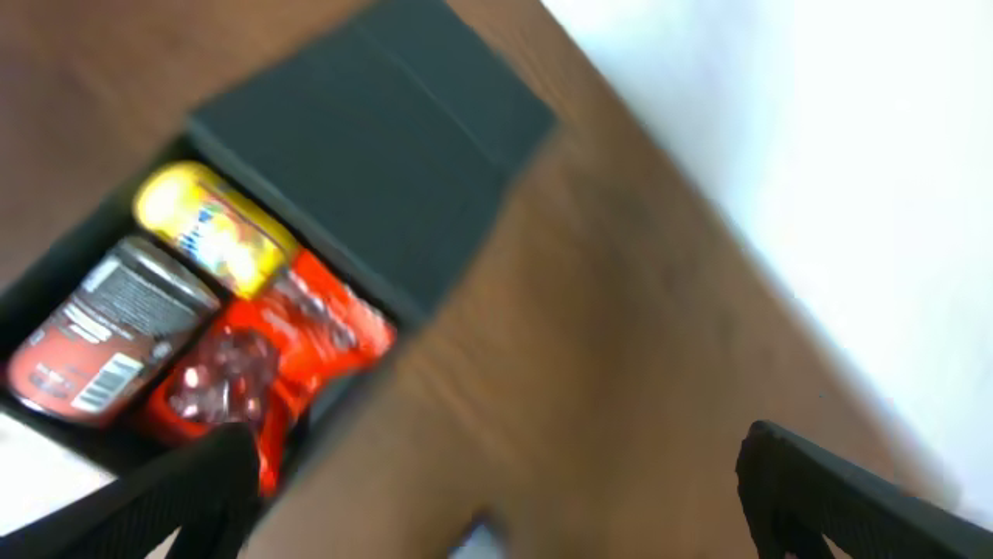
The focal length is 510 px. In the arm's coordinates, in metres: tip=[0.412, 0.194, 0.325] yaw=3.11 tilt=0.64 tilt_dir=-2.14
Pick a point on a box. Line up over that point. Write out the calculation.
Box: pixel (374, 138)
Going straight down, the gripper lands at: (348, 365)
Error right in the image ≈ 0.013 m
Error up in the image ≈ 0.172 m
Image right, in the arm's axes = (cos(yaw), sin(yaw)) = (cos(3.11), sin(3.11)) = (-1.000, 0.032)
Image up, in the arm's axes = (-sin(yaw), cos(yaw)) = (-0.032, -1.000)
Move = error right · image right + error up · image up = 0.013 · (-1.000, 0.032) + 0.172 · (-0.032, -1.000) = (-0.019, -0.172) m
Goal = tip + move = (0.412, 0.194) + (-0.019, -0.172) = (0.393, 0.022) m
Distance to move = √((-0.019)² + (-0.172)²) = 0.173 m
Lined up before moving (within 0.02 m)? 0.173 ≥ 0.02, so no
